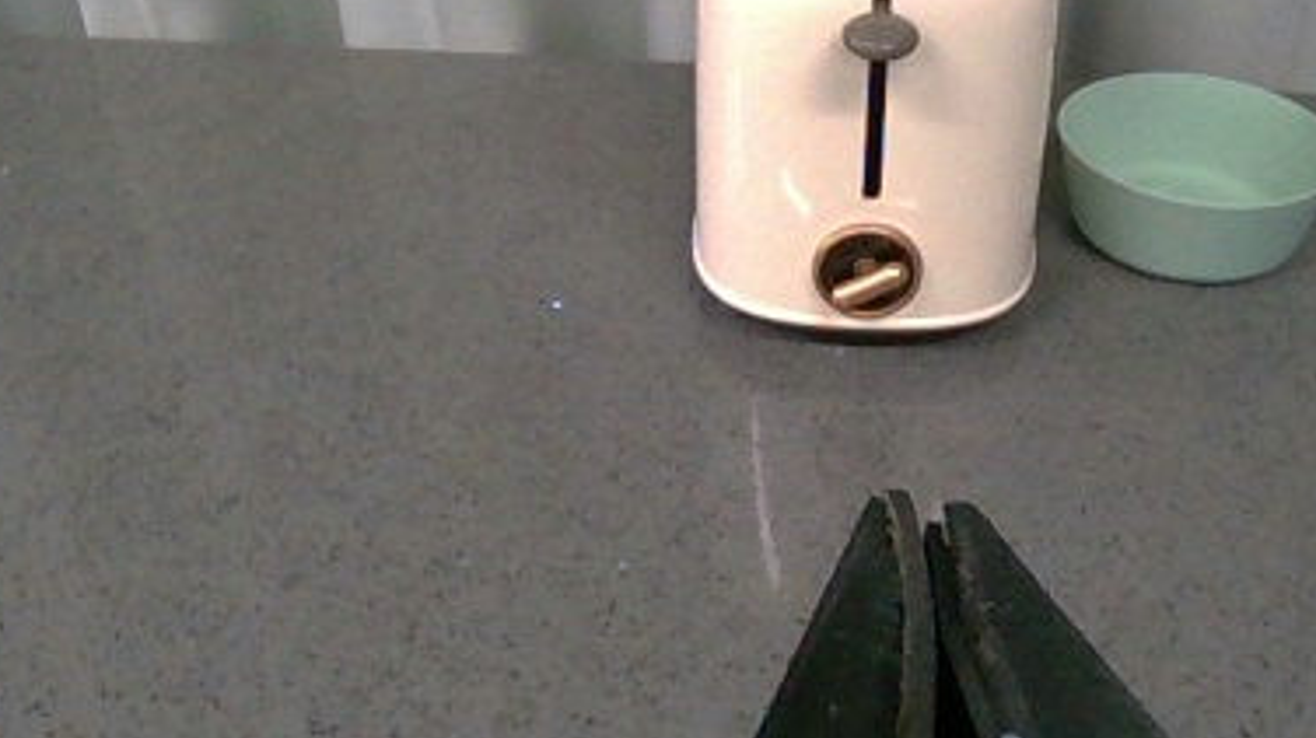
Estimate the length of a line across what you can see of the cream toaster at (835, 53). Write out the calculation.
Actual span ≈ 12.5 cm
Edges: (699, 47), (1052, 65)
Apparent span = √((1052 - 699)² + (65 - 47)²) = 353 px
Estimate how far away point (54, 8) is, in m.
0.799
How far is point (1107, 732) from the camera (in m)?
0.073
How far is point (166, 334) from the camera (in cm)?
54.8
